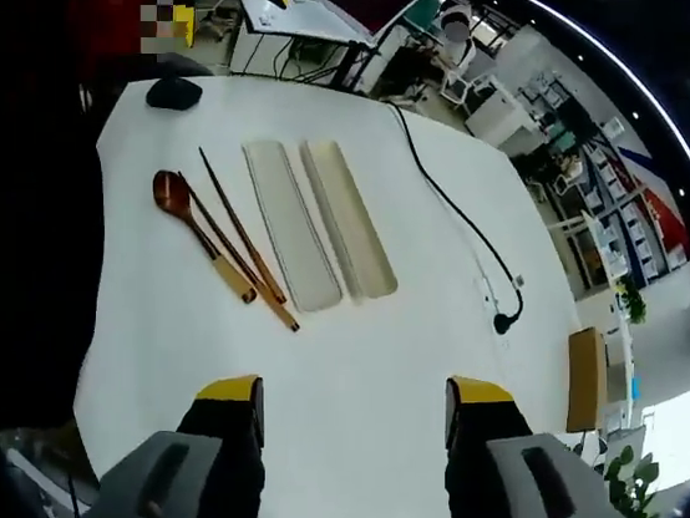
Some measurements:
Need to know how much deeper the point at [511, 128] is than the white worktop seen at [348, 384]. (in centimeters) Roughly 240.4 cm farther from the camera.
How far off is the point at [311, 425] from whoever took this picture? (in centimeters) The point at [311, 425] sits about 21.6 cm away.
Identify whichever of the point at [304, 117] and the point at [445, 323] lies farther from the camera. The point at [304, 117] is further.
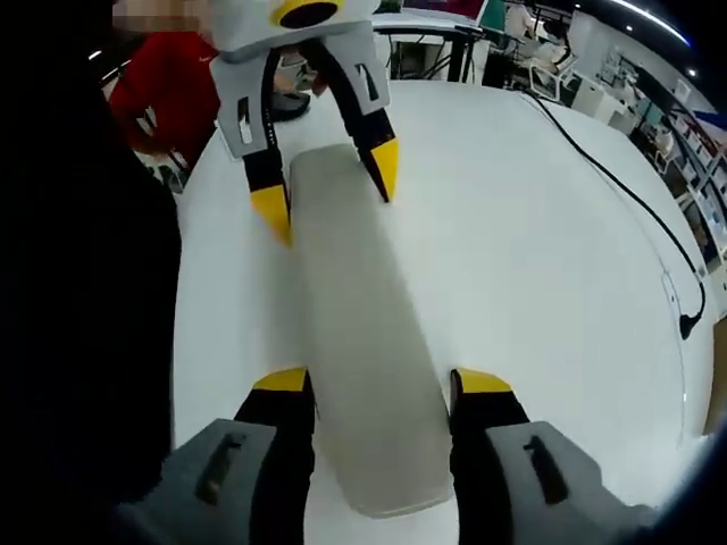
How far off is the case seen at [359, 341] from whoever took this picture? (in centimeters) The case seen at [359, 341] sits about 10.5 cm away.
Identify whichever of the point at [345, 287] and the point at [402, 84] lies farther from the camera. The point at [402, 84] is further.
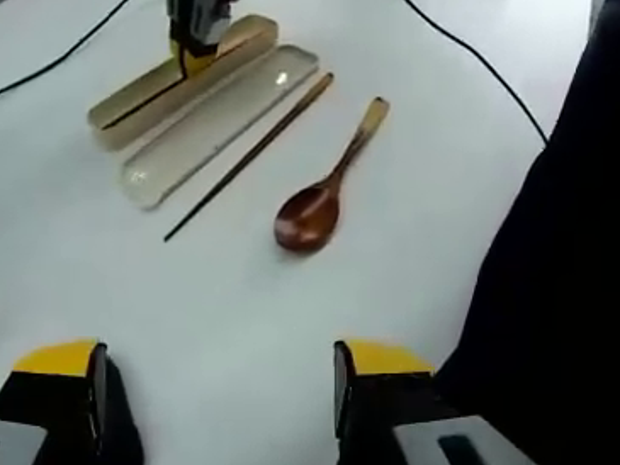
How far off is the point at [104, 192] from whoever took this picture? (in centimeters) The point at [104, 192] sits about 27.0 cm away.
Identify whichever of the point at [265, 377] and the case seen at [186, 75] lies farther from the camera. The case seen at [186, 75] is further.
